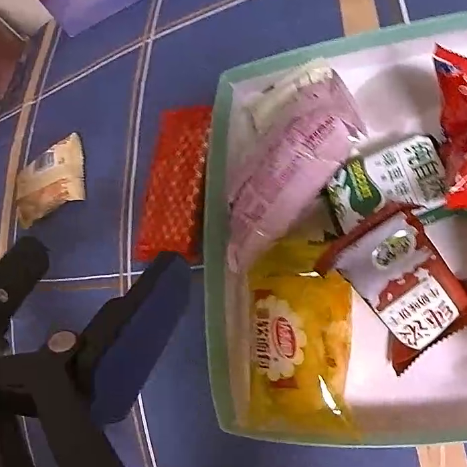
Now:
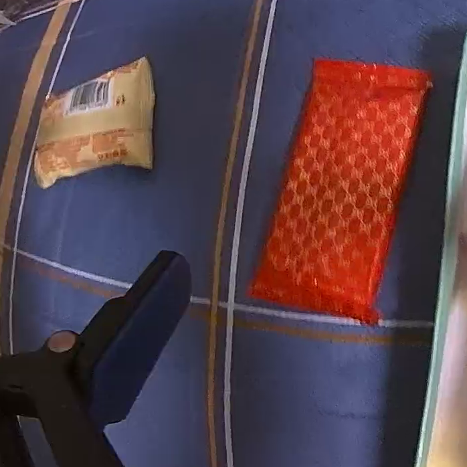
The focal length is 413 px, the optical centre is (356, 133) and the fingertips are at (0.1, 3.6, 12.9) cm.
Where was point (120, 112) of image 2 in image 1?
[62, 168]
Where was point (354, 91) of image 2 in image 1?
[187, 126]
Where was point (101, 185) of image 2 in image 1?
[56, 218]
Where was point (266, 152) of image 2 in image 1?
[142, 175]
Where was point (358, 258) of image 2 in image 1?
[188, 227]
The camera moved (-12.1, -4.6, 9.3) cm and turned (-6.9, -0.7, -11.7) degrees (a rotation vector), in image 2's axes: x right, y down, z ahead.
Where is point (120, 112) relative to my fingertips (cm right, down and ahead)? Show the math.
In image 1: (62, 168)
Lens distortion: too large to triangulate
Estimated depth ≈ 20.3 cm
Right of the camera ≈ -13.2 cm
Down from the camera ≈ -1.2 cm
Offset = (right, down, depth) − fingertips = (-13.2, -1.2, 20.3) − (0.1, 3.6, 12.9) = (-13.3, -4.8, 7.4) cm
Would closing now pinch that exact spot? no
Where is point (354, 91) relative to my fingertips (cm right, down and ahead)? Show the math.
In image 1: (187, 126)
Lens distortion: too large to triangulate
Estimated depth ≈ 19.5 cm
Right of the camera = (x − centre x) × depth ÷ focal length = (354 − 356) × 19.5 ÷ 413 = -0.1 cm
Down from the camera = (y − centre y) × depth ÷ focal length = (91 − 133) × 19.5 ÷ 413 = -2.0 cm
Offset = (right, down, depth) − fingertips = (-0.1, -2.0, 19.5) − (0.1, 3.6, 12.9) = (-0.2, -5.6, 6.6) cm
Would closing now pinch that exact spot? no
